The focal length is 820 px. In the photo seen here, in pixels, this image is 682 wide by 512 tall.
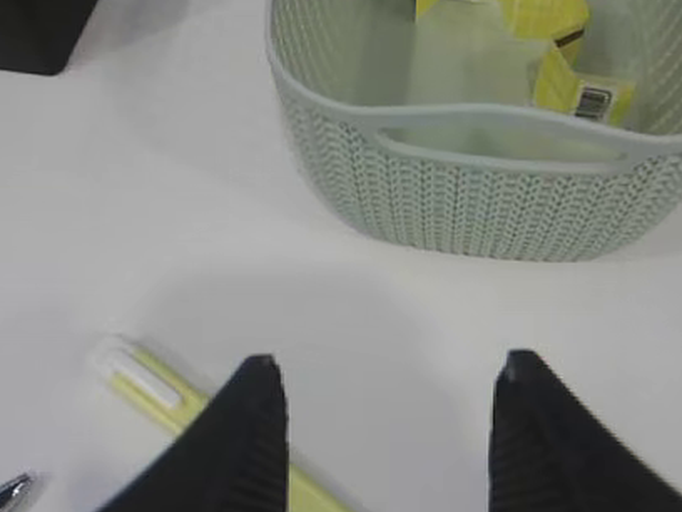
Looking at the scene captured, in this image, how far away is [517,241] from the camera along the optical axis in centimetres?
28.4

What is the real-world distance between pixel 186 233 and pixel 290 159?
0.05m

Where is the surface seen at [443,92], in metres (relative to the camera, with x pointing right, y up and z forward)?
(0.044, 0.070, 0.346)

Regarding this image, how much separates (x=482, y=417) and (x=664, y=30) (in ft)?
0.60

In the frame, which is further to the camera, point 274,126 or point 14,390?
point 274,126

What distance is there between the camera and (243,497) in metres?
0.09

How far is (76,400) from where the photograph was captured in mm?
290

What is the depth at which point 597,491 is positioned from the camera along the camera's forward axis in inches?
3.18

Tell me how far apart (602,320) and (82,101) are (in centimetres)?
23.4

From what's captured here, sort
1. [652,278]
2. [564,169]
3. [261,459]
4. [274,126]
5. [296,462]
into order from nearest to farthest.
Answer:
[261,459]
[564,169]
[296,462]
[652,278]
[274,126]

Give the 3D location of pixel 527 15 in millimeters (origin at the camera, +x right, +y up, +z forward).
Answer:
(80, 104, 346)

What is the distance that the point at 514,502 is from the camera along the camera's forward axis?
4.09 inches

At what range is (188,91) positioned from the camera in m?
0.36

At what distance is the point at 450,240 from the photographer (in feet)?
0.96

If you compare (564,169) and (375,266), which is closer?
(564,169)

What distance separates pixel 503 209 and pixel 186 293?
0.12 m

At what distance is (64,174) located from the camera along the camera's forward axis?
34.0 cm
